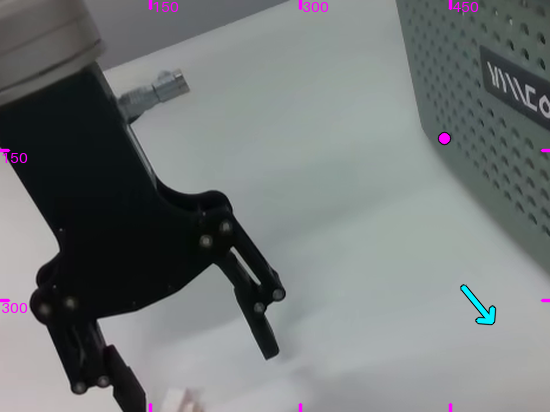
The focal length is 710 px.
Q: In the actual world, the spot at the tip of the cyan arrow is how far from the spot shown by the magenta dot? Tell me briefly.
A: Somewhere around 4.7 inches.
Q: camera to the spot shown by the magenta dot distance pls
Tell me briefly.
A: 16.0 inches, roughly.
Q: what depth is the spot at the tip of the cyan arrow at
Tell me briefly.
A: Roughly 13.2 inches.
